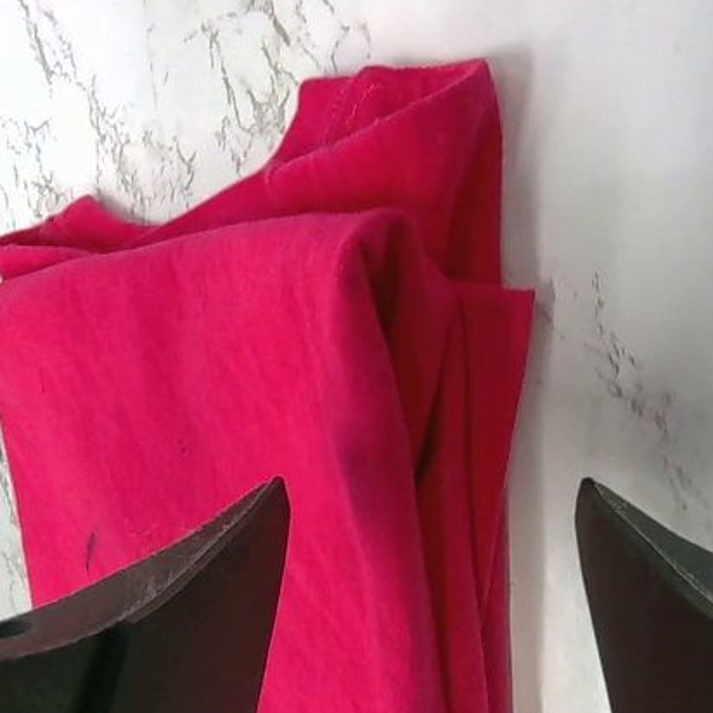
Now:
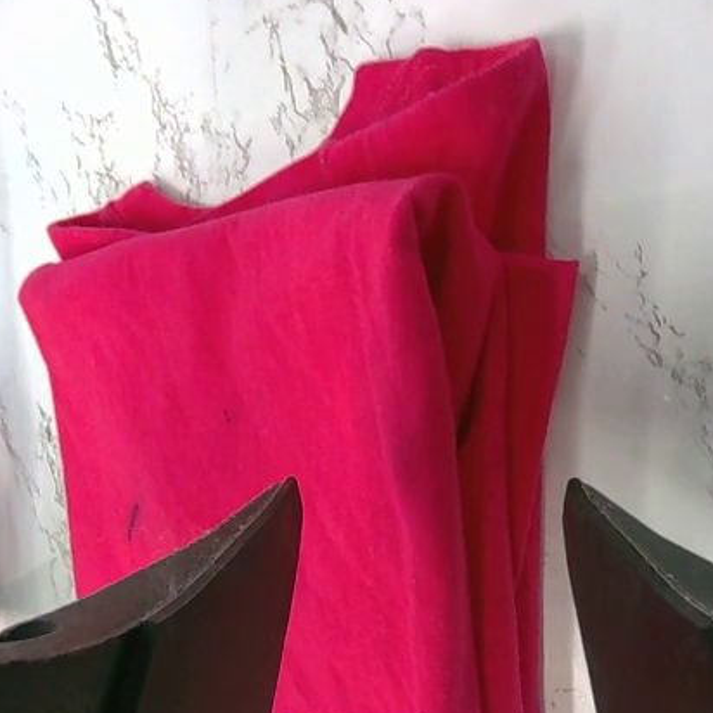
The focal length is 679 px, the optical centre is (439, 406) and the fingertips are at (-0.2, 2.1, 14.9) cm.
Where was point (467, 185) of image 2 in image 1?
[418, 217]
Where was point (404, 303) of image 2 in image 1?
[355, 345]
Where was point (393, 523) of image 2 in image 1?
[354, 561]
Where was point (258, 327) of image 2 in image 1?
[209, 358]
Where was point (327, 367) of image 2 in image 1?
[281, 402]
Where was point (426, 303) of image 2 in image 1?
[378, 344]
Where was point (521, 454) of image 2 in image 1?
[482, 488]
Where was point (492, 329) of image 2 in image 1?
[448, 363]
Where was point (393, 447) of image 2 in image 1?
[351, 485]
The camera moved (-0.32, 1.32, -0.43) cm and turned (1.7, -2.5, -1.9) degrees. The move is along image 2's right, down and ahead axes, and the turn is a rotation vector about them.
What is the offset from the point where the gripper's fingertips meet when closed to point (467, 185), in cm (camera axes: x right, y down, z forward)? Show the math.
Same point in image 1: (418, 217)
Lens distortion: small
Without the rotation = (418, 217) rotated by (-1.7, 2.5, 1.9) degrees = (454, 238)
Shift in y = 238 - 185 = 53 px
Pixels from centre = 238 - 406 = -168 px
Depth = (focal length · move down - pixels from centre · move ahead) / shift = (679 · 1.32 - (-168) · (-0.43)) / 53 = (896.28 - 72.24) / 53 = 824.04 / 53 = 15.5 cm
Right of the camera = (x - centre x) · depth / focal length = (467 - 439) · 15.5 / 679 = 0.6 cm
Down from the camera = (y - centre y) · depth / focal length = (185 - 406) · 15.5 / 679 = -5.0 cm
From the fingertips = (right, down, depth) - fingertips = (0.6, -5.0, 15.5) - (-0.2, 2.1, 14.9) = (0.8, -7.1, 0.6) cm
Is that point where the fingertips would close? no
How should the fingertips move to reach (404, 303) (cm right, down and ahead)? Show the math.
Same point in image 1: (355, 345)
Lens distortion: small
Without the rotation = (355, 345) rotated by (-1.7, 2.5, 1.9) degrees = (387, 363)
Shift in y = 363 - 303 = 60 px
Pixels from centre = 363 - 406 = -43 px
Depth = (focal length · move down - pixels from centre · move ahead) / shift = (679 · 1.32 - (-43) · (-0.43)) / 60 = (896.28 - 18.49) / 60 = 877.79 / 60 = 14.6 cm
Right of the camera = (x - centre x) · depth / focal length = (404 - 439) · 14.6 / 679 = -0.8 cm
Down from the camera = (y - centre y) · depth / focal length = (303 - 406) · 14.6 / 679 = -2.2 cm
From the fingertips = (right, down, depth) - fingertips = (-0.8, -2.2, 14.6) - (-0.2, 2.1, 14.9) = (-0.6, -4.3, -0.3) cm
Is that point where the fingertips would close? no
